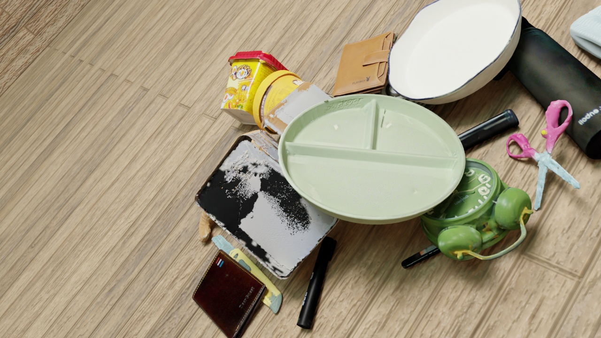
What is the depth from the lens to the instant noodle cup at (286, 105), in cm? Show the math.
Edges: (258, 126), (315, 85)
Real size parallel to the image plane ~ 12.6 cm
Apparent size = sqrt((315 - 258)**2 + (126 - 85)**2) = 70 px
Focal length ~ 430 px
Depth = focal length * real size / apparent size = 430 * 12.6 / 70 = 77.4 cm
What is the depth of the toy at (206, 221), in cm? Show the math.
Edges: (278, 135), (198, 231)
Real size parallel to the image plane ~ 22.1 cm
Apparent size = sqrt((278 - 198)**2 + (231 - 135)**2) = 125 px
Depth = focal length * real size / apparent size = 430 * 22.1 / 125 = 76.0 cm
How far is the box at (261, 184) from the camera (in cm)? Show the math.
Edges: (329, 96), (216, 224)
Real size parallel to the image plane ~ 24.6 cm
Apparent size = sqrt((329 - 216)**2 + (224 - 96)**2) = 171 px
Depth = focal length * real size / apparent size = 430 * 24.6 / 171 = 61.9 cm
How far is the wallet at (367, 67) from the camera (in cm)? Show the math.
Edges: (331, 94), (396, 35)
Real size parallel to the image plane ~ 15.5 cm
Apparent size = sqrt((396 - 331)**2 + (94 - 35)**2) = 88 px
Depth = focal length * real size / apparent size = 430 * 15.5 / 88 = 75.7 cm
